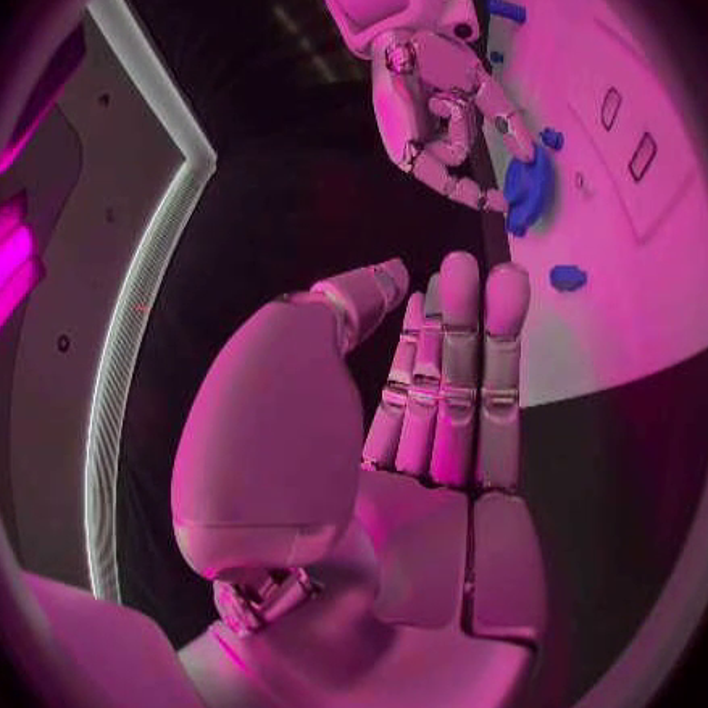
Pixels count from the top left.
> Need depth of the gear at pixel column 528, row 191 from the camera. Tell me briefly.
Close to 150mm.
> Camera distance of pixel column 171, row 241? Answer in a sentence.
The depth is 1056mm.
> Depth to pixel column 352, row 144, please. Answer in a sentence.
It's 883mm away.
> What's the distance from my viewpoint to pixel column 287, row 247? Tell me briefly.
835mm from the camera.
